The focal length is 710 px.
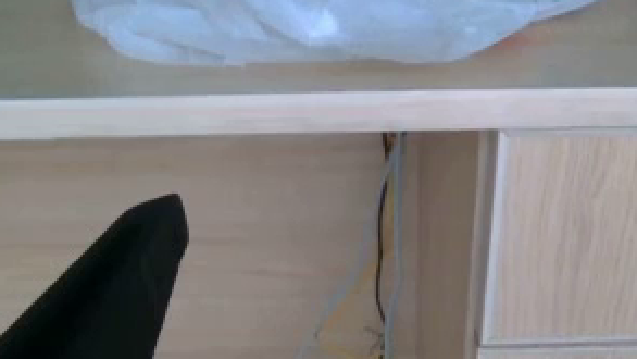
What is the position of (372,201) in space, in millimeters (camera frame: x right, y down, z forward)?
(65, 27, 856)

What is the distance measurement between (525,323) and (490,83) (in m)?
0.159

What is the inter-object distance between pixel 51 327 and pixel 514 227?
30.2cm

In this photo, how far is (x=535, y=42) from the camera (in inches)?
13.90

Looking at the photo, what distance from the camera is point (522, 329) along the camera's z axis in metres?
0.407

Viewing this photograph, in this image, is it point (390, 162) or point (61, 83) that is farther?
point (390, 162)

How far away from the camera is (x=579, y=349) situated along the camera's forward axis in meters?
0.415

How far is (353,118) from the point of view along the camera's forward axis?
13.04 inches

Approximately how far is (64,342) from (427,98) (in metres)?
0.250

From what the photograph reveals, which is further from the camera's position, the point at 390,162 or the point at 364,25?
the point at 390,162

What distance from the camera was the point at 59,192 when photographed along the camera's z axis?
2.934 feet

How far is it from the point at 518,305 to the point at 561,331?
3.7 centimetres

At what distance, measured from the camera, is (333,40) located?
0.284m

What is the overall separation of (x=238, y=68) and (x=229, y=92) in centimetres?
2.0

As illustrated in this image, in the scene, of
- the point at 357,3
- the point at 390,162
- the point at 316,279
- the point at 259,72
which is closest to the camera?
the point at 357,3

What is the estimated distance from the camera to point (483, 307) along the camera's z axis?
399 millimetres

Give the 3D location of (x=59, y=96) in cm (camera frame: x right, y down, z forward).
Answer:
(-11.6, -3.6, 34.1)

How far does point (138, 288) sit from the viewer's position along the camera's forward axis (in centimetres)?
11.3

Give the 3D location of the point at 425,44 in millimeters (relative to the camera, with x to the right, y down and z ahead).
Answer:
(42, -53, 280)

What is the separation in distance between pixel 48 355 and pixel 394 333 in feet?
2.923

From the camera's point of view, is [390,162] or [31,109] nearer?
[31,109]

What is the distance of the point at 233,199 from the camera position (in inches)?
34.46

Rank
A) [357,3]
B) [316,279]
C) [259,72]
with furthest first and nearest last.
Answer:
[316,279]
[259,72]
[357,3]
